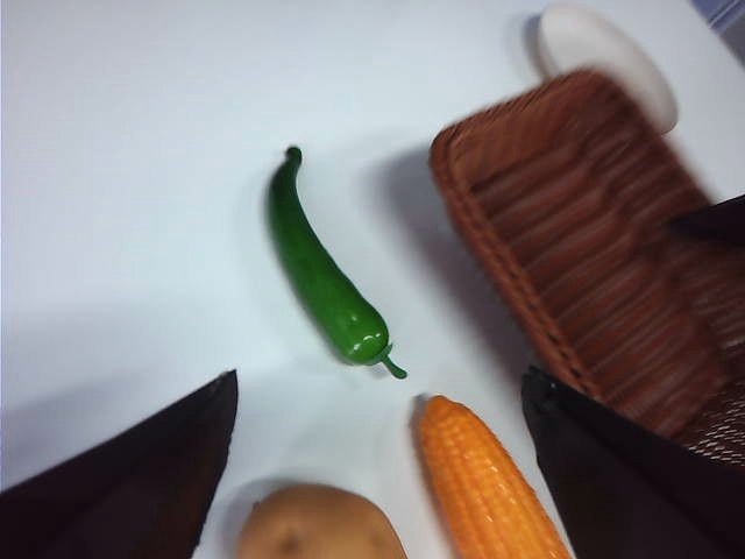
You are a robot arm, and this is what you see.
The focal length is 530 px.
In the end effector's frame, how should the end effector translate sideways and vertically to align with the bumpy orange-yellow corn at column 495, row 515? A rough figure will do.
The alignment correction needed for the bumpy orange-yellow corn at column 495, row 515 in the end effector's frame is 2in to the right and 5in down.
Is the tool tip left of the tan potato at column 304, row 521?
No.
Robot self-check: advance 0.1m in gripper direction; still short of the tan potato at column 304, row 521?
No.
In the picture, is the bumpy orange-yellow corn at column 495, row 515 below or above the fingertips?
In the picture, the bumpy orange-yellow corn at column 495, row 515 is below the fingertips.
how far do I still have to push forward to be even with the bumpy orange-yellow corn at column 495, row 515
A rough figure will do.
It's 3in.
